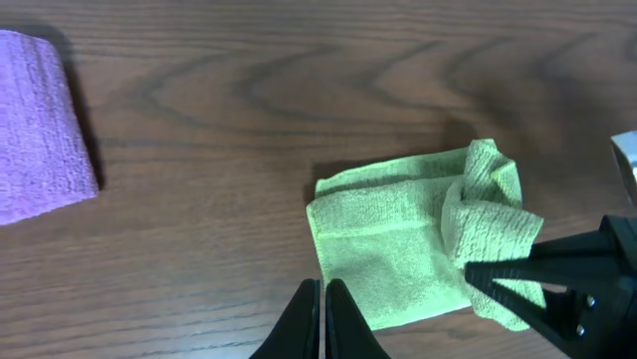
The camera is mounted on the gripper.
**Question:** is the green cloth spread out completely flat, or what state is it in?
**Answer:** partly folded and bunched up

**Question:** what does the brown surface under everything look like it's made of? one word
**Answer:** wood

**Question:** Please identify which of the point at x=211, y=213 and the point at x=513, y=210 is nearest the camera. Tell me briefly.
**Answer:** The point at x=513, y=210 is nearer the lens.

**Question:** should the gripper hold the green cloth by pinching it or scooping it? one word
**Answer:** pinching

